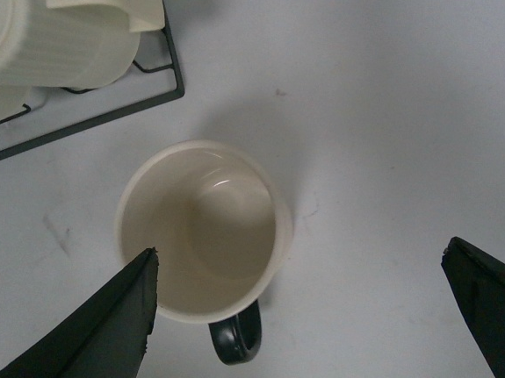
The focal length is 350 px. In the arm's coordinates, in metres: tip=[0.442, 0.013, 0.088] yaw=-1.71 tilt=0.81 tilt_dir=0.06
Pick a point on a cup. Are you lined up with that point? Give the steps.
Cup: at (203, 228)
Going straight down, the gripper lands at: (310, 259)
Offset right in the image ≈ -0.080 m
Offset up in the image ≈ 0.022 m
Image right, in the arm's axes = (cos(yaw), sin(yaw)) = (cos(-1.71), sin(-1.71)) = (-0.139, -0.990)
Image up, in the arm's axes = (-sin(yaw), cos(yaw)) = (0.990, -0.139)
Move = offset right × image right + offset up × image up = -0.080 × (-0.139, -0.990) + 0.022 × (0.990, -0.139) = (0.033, 0.076) m
New position = tip + move = (0.442, 0.013) + (0.033, 0.076) = (0.475, 0.089) m
Distance to move = √(0.033² + 0.076²) = 0.083 m
Lined up (within 0.02 m)? 0.083 ≥ 0.02, so no
